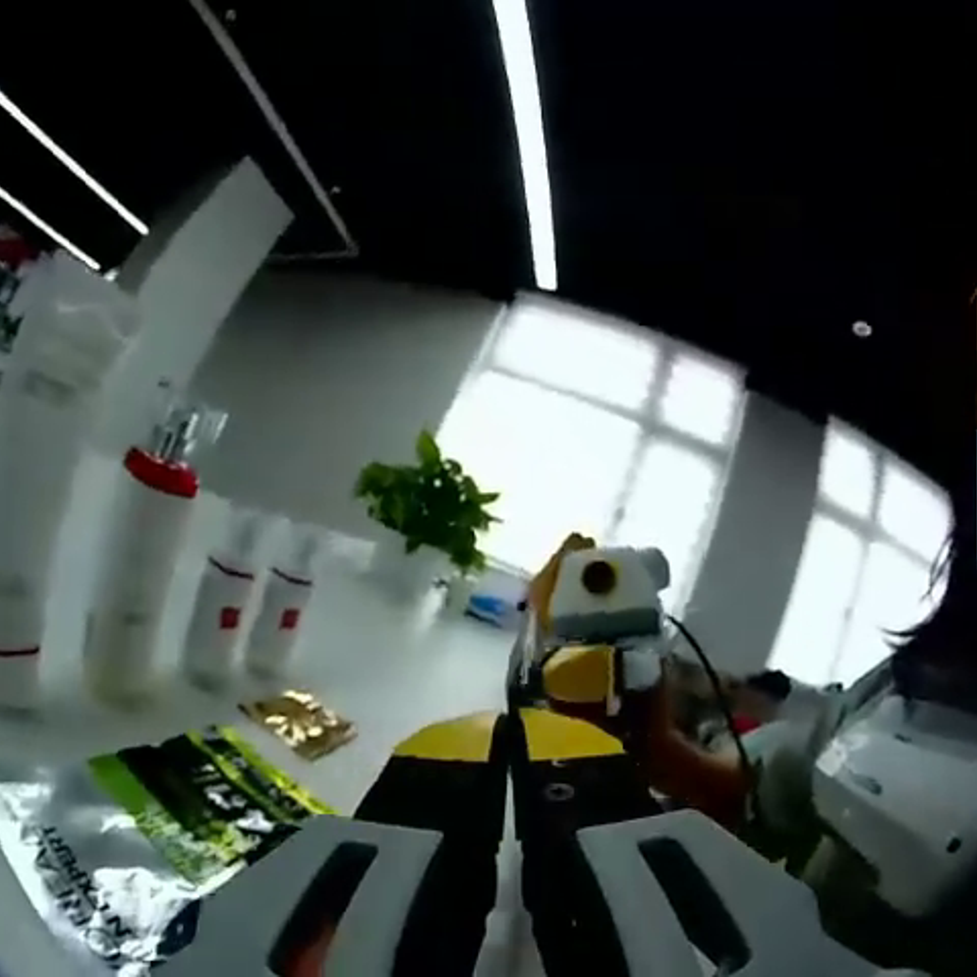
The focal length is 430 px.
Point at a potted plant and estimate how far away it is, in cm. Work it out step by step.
Position in the image: (428, 503)
Opposite edges: (395, 464), (460, 572)
Size in pixels = sqrt((460 - 395)^2 + (572 - 464)^2) = 126 px
Physical size ≈ 31.4 cm
Depth = focal length * physical size / size in pixels = 430 * 31.4 / 126 = 107.2 cm
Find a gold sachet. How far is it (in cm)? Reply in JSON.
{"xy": [294, 713], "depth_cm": 24.7}
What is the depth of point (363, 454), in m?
2.66
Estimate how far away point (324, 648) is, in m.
0.41
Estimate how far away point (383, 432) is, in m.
2.68
